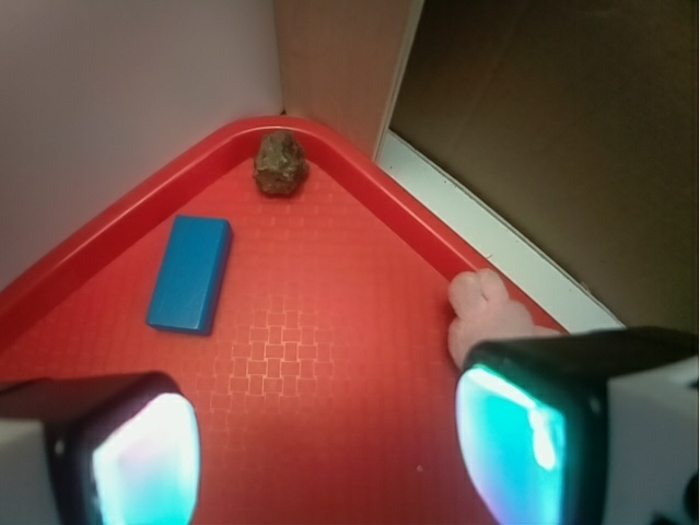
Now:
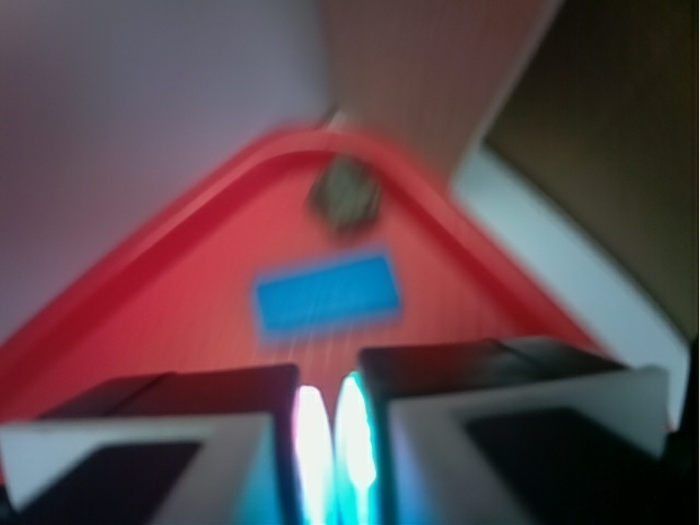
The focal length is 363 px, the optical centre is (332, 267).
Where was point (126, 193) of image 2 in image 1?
[123, 163]
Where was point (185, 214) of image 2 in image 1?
[168, 185]
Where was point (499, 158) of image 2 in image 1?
[411, 143]
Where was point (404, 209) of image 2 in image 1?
[341, 178]
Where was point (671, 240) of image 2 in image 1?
[534, 183]
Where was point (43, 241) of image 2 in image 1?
[54, 197]
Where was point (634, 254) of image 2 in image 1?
[514, 202]
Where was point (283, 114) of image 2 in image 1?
[245, 111]
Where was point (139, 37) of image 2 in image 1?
[147, 41]
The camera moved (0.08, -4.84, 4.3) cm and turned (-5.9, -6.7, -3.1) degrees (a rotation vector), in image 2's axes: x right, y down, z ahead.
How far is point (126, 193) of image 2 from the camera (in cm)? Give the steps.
In image 1: (123, 163)
Lens distortion: too large to triangulate
Depth by eye ≈ 14.5 cm
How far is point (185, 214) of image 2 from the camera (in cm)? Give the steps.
In image 1: (168, 185)
Lens distortion: small
With the camera's turn undone = (168, 185) rotated by (5.9, 6.7, 3.1) degrees = (218, 142)
Disparity in y = 142 − 214 = -72 px
Pixels from centre = 142 − 267 = -125 px
Depth = (focal length × move down − pixels from centre × move ahead) ÷ disparity = (363 × (-4.84) − (-125) × 4.3) ÷ (-72) = (-1756.92 − (-537.5)) ÷ (-72) = -1219.42 ÷ (-72) = 16.9 cm
